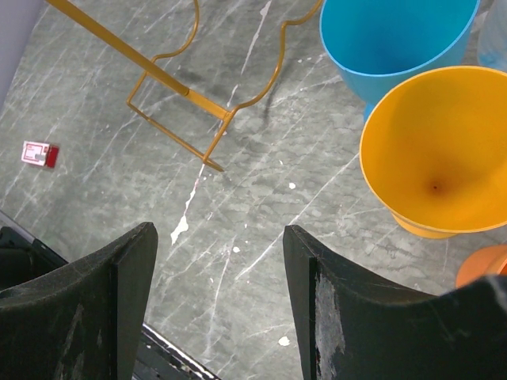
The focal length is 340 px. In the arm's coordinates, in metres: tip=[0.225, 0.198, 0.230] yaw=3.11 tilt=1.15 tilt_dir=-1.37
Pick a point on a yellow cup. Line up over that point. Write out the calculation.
Yellow cup: at (460, 144)
Spot straight below the gripper: (328, 252)
Offset right in the image ≈ 0.109 m
Offset up in the image ≈ 0.062 m
Image right, in the arm's axes = (cos(yaw), sin(yaw)) = (cos(3.11), sin(3.11)) = (-1.000, 0.032)
Image up, in the arm's axes = (-sin(yaw), cos(yaw)) = (-0.032, -1.000)
Move = offset right × image right + offset up × image up = 0.109 × (-1.000, 0.032) + 0.062 × (-0.032, -1.000) = (-0.111, -0.059) m
Target = tip + move = (0.225, 0.198) + (-0.111, -0.059) = (0.114, 0.139) m
Length of the move = √((-0.111)² + (-0.059)²) = 0.126 m
Lined up before the move (within 0.02 m)? 0.126 ≥ 0.02, so no
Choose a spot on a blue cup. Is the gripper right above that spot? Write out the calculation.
Blue cup: at (390, 39)
Spot straight below the gripper: (328, 252)
Offset right in the image ≈ 0.076 m
Offset up in the image ≈ 0.150 m
Image right, in the arm's axes = (cos(yaw), sin(yaw)) = (cos(3.11), sin(3.11)) = (-1.000, 0.032)
Image up, in the arm's axes = (-sin(yaw), cos(yaw)) = (-0.032, -1.000)
Move = offset right × image right + offset up × image up = 0.076 × (-1.000, 0.032) + 0.150 × (-0.032, -1.000) = (-0.081, -0.148) m
Target = tip + move = (0.225, 0.198) + (-0.081, -0.148) = (0.144, 0.050) m
Length of the move = √((-0.081)² + (-0.148)²) = 0.169 m
Lined up (within 0.02 m)? 0.169 ≥ 0.02, so no
